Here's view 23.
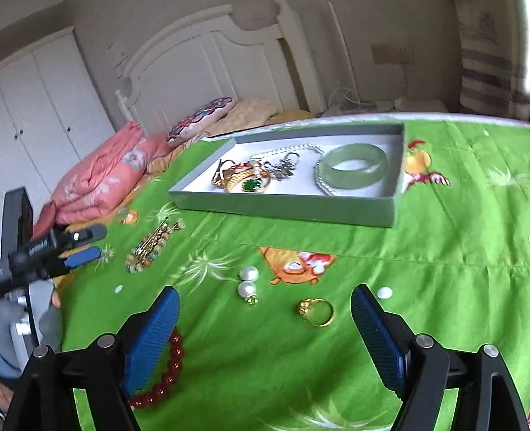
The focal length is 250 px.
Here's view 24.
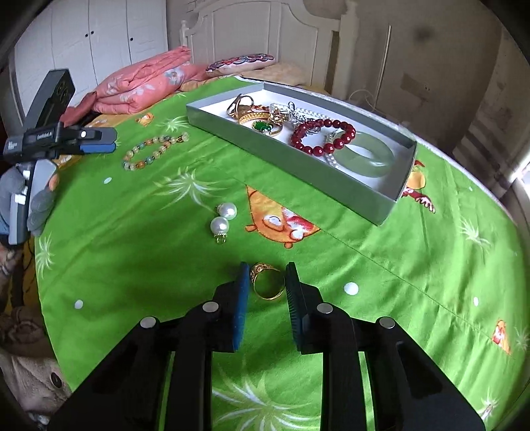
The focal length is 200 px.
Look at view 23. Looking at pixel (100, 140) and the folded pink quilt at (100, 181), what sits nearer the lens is the folded pink quilt at (100, 181).
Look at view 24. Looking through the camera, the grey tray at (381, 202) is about 0.140 meters away.
